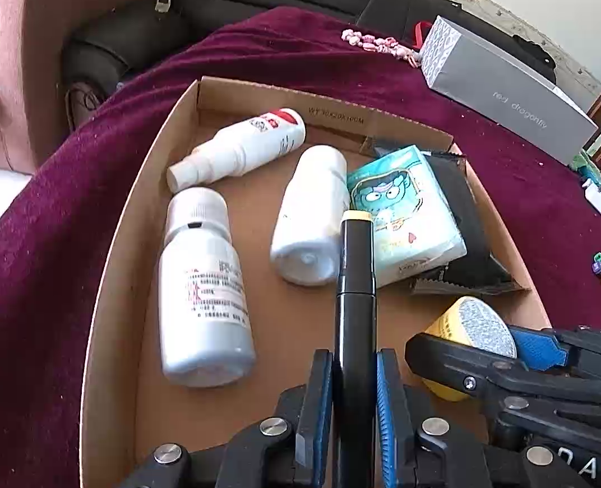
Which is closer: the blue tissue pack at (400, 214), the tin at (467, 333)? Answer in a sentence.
In the comparison between the blue tissue pack at (400, 214) and the tin at (467, 333), the closer to the camera is the tin.
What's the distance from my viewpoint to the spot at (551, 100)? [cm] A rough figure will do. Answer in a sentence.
The spot at (551, 100) appears at a camera distance of 37 cm.
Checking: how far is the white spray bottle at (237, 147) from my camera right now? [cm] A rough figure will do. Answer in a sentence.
The white spray bottle at (237, 147) is at a depth of 18 cm.
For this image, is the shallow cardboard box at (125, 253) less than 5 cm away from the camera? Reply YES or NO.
NO
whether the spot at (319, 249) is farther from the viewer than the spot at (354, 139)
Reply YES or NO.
NO
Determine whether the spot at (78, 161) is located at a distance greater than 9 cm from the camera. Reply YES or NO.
YES
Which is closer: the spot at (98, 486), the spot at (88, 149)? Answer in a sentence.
In the comparison between the spot at (98, 486) and the spot at (88, 149), the closer to the camera is the spot at (98, 486).
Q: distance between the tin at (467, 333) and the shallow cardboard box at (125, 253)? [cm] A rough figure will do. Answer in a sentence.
The straight-line distance between the tin at (467, 333) and the shallow cardboard box at (125, 253) is 14 cm.
